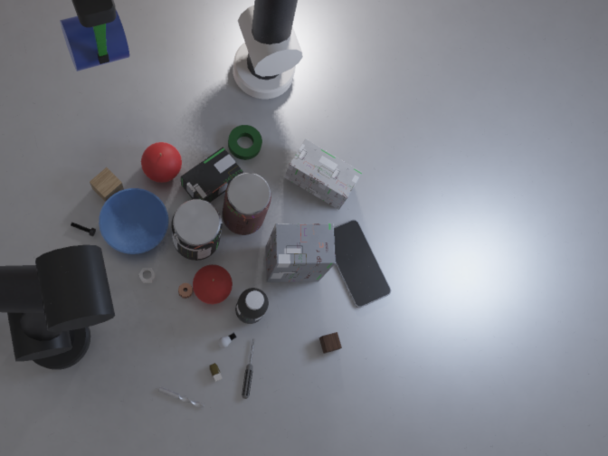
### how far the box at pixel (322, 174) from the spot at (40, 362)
1.9 ft

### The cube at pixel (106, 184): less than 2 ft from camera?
no

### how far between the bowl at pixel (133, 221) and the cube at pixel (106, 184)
0.3 ft

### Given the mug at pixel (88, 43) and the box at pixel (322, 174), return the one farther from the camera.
the box

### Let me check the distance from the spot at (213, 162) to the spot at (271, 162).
0.4 ft

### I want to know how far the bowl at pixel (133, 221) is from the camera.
4.3 ft

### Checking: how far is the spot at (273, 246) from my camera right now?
3.9 ft

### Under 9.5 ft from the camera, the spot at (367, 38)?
yes

